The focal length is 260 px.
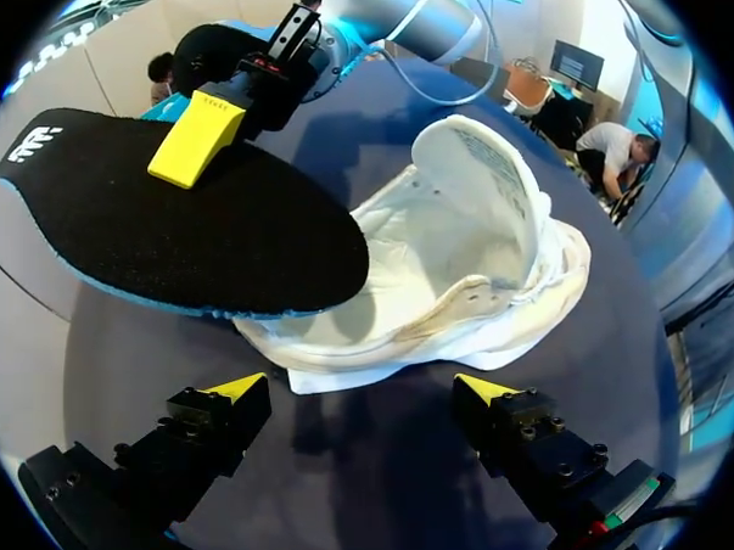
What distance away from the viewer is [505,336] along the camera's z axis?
0.149m

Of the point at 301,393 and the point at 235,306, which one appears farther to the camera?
the point at 301,393

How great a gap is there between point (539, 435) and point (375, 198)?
5.34 inches

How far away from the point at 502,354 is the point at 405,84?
24.27 inches

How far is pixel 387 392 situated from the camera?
0.596 feet

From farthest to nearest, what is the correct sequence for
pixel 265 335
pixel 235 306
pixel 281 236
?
pixel 265 335 > pixel 281 236 > pixel 235 306

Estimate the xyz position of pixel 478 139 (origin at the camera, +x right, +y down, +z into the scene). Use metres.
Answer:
(0.040, -0.049, 0.077)

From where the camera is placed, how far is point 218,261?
0.230 feet

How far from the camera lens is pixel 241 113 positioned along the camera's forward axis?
0.263 feet

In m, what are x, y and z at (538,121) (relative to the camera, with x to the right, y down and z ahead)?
(1.387, -1.248, 1.452)

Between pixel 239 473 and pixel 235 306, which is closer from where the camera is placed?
pixel 235 306

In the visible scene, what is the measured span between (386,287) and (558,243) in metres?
0.130

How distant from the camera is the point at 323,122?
40.2cm

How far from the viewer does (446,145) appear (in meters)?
0.096

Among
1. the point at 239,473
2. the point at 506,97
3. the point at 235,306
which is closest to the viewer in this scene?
the point at 235,306

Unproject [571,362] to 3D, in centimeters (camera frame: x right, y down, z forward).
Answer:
(19.0, 7.9, 17.2)

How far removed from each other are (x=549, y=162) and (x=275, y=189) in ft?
1.415

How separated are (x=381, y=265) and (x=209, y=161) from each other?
131mm

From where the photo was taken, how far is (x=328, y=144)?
1.170 feet

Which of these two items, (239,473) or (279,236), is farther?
(239,473)

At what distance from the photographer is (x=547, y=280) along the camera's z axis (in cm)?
11.4

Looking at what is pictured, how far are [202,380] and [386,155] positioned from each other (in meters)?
0.348

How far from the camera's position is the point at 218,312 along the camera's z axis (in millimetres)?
65
